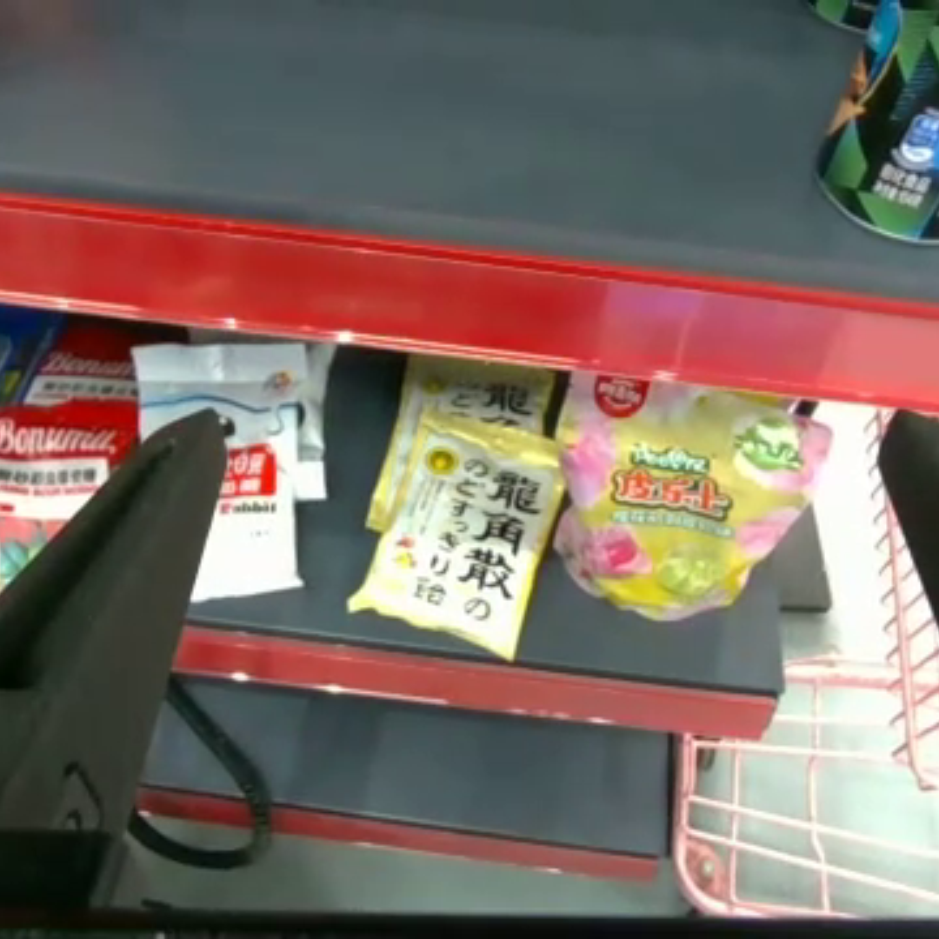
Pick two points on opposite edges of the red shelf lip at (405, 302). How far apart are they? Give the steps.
Physical size: about 3.6 cm
Endpoints: (400, 345), (412, 246)
Size in the image = sqrt((412 - 400)^2 + (345 - 246)^2) = 100 px
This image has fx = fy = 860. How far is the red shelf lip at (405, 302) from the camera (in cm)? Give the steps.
Distance from the camera = focal length * physical size / size in the image = 860 * 3.6 / 100 = 31.0 cm
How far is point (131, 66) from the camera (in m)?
0.344
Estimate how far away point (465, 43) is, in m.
0.367
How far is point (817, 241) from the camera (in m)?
0.301
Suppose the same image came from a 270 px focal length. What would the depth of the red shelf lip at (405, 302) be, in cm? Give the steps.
Distance from the camera = focal length * physical size / size in the image = 270 * 3.6 / 100 = 9.7 cm
